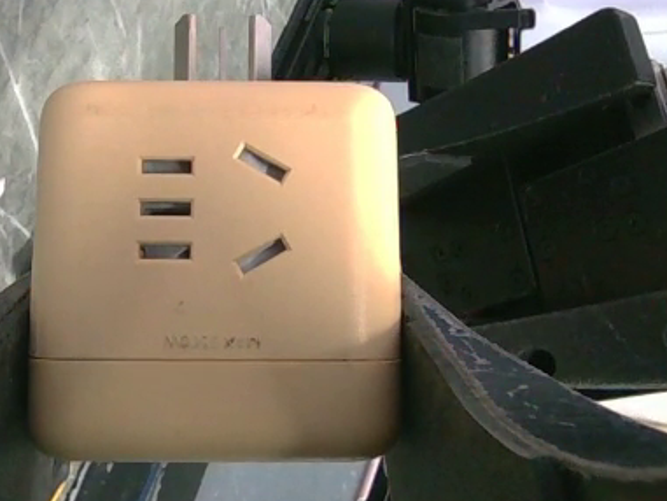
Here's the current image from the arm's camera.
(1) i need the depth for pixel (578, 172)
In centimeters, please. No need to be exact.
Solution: 20 cm
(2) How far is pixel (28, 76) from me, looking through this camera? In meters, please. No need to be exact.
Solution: 0.30 m
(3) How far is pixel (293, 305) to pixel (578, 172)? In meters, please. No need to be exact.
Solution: 0.12 m
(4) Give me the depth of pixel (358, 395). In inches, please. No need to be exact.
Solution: 4 in
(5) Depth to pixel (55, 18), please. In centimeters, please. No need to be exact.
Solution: 31 cm
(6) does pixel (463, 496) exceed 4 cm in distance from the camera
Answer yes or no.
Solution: yes
